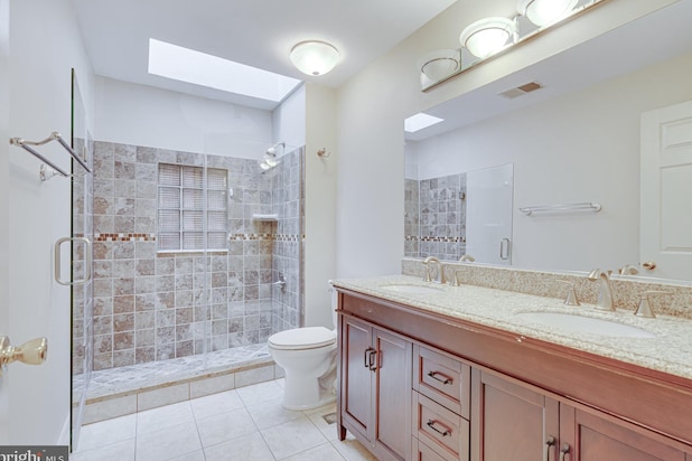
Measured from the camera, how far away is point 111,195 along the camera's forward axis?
2.95 m

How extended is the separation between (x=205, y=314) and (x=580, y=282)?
2.89 m

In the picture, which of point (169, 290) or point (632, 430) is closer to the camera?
point (632, 430)

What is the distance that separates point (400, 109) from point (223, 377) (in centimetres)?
238

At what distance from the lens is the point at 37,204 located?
1.40 m

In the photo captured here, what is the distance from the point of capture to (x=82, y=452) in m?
1.89

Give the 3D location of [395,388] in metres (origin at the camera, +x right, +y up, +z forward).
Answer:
(0.22, -0.71, 1.54)

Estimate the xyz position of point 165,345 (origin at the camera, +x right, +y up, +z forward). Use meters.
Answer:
(-1.64, -1.04, 3.12)

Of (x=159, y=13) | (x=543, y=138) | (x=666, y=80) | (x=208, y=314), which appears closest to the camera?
(x=666, y=80)

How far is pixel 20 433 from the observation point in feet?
3.98

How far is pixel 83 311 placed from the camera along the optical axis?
86.8 inches

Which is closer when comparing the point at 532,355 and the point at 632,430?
the point at 632,430

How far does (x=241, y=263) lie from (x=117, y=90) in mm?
1841

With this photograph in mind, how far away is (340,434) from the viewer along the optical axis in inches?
77.6

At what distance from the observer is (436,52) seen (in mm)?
1996

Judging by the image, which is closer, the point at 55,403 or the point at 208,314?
the point at 55,403

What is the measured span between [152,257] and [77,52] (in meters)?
1.66

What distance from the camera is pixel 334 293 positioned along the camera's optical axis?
2.78 meters

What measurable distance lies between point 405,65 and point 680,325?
202 cm

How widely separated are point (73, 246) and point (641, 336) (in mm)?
2484

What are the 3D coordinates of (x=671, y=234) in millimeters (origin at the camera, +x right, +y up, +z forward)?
(1139, -14, 1189)

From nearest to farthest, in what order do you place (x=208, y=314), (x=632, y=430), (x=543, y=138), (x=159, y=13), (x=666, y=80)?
(x=632, y=430), (x=666, y=80), (x=543, y=138), (x=159, y=13), (x=208, y=314)

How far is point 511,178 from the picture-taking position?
5.65ft
